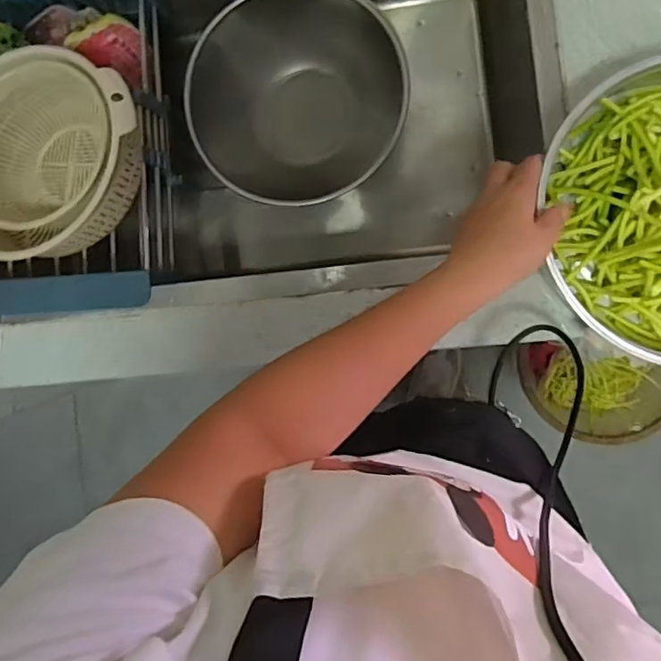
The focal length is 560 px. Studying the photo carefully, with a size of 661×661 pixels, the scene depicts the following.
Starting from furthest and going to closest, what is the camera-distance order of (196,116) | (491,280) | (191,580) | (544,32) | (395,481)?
(196,116), (544,32), (491,280), (395,481), (191,580)

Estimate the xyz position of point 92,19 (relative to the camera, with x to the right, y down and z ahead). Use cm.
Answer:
(-27.2, -35.9, 59.3)

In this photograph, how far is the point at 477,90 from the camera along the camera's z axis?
707 mm

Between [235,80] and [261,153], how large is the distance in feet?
0.325

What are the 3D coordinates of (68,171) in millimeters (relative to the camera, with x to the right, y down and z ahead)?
(-287, -179, 589)

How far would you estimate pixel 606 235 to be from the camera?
479 mm

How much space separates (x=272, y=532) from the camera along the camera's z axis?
26.1 cm

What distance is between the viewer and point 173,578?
24.1 centimetres

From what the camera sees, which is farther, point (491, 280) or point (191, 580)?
point (491, 280)

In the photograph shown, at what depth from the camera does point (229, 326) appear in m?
0.572

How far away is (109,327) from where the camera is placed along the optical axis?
589 millimetres

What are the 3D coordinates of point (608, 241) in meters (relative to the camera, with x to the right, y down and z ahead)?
(0.241, -0.082, 0.479)

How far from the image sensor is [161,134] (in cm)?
61.1

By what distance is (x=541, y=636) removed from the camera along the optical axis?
26.0 centimetres

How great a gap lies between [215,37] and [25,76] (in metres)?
0.213

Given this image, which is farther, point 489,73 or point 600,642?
point 489,73

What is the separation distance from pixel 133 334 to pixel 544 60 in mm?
493

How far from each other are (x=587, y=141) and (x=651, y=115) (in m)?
0.058

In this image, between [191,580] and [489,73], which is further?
[489,73]

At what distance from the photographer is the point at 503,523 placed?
13.09 inches

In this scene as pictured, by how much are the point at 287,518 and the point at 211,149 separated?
20.78 inches

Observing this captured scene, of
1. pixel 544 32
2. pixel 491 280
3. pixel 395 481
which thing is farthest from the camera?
pixel 544 32

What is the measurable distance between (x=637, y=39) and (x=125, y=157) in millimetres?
495
